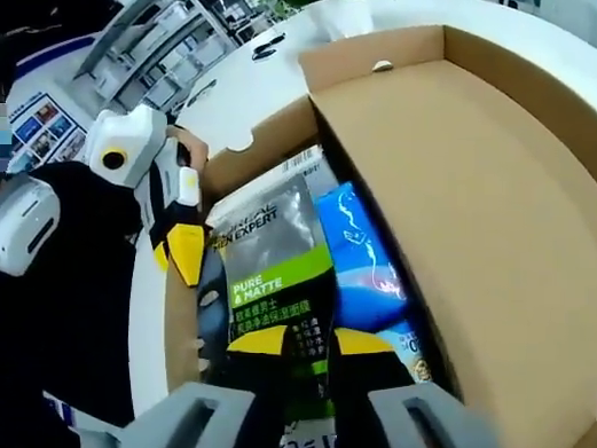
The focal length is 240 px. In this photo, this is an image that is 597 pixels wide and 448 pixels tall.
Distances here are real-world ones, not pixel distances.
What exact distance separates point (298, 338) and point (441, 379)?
79 mm

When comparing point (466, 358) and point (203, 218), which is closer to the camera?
point (466, 358)

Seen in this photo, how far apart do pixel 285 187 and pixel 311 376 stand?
0.13 metres

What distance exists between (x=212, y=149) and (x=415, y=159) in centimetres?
44.3

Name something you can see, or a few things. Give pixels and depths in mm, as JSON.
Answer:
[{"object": "grey-and-green plastic pouch", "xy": [276, 284], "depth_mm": 145}, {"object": "blue plastic packet", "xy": [368, 267], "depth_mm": 124}, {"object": "open brown cardboard shoe box", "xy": [259, 152], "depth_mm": 219}]

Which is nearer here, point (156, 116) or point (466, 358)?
point (466, 358)

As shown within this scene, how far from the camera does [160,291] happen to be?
12.46 inches

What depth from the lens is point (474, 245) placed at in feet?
0.25

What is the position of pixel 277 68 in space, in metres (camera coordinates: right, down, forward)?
(-0.055, -0.416, 0.547)

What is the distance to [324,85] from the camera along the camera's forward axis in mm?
186

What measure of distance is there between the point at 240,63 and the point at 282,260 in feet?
3.41

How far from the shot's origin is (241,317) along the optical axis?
145 millimetres

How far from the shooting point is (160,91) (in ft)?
5.90

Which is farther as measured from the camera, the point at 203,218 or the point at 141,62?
the point at 141,62

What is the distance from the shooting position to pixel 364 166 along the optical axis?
4.65 inches

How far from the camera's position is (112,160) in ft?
0.56

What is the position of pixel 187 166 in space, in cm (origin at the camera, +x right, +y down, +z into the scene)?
(-10.0, -5.2, 19.8)

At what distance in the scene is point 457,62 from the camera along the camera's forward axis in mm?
152
